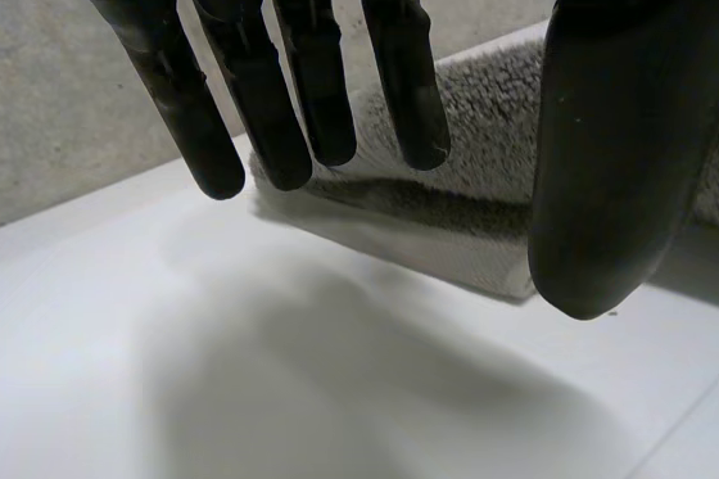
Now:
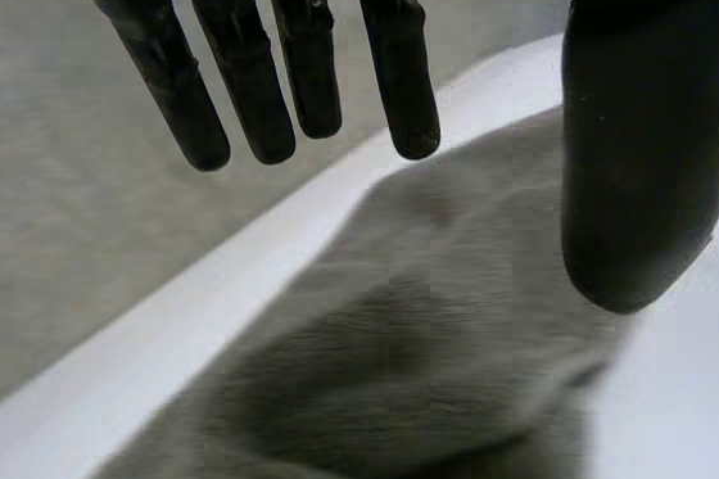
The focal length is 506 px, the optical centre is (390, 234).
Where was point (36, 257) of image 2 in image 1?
[12, 93]
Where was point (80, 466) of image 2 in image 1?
out of view
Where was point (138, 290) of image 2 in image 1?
[126, 165]
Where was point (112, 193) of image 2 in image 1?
[119, 41]
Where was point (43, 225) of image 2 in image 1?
[27, 56]
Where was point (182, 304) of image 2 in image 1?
[166, 189]
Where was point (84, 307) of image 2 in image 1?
[59, 167]
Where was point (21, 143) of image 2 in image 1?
out of view
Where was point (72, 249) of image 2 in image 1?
[58, 96]
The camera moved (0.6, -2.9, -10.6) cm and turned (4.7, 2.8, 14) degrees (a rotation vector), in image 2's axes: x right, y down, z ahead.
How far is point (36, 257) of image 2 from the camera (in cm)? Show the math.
Match in image 1: (12, 93)
Lens distortion: small
With the camera's turn undone = (12, 93) rotated by (-4.7, -2.8, -14) degrees = (-42, 232)
Parallax in x = -42 - 36 = -78 px
Pixels from centre = -42 - 390 = -432 px
Depth = (focal length · move right - pixels from centre · move ahead) / parallax = (506 · 0.6 - (-432) · (-10.6)) / (-78) = (303.6 - 4579.2) / (-78) = -4275.6 / (-78) = 54.8 cm
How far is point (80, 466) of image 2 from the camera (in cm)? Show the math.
Match in image 1: out of view, so can't triangulate
Estimated depth ≈ 31.8 cm
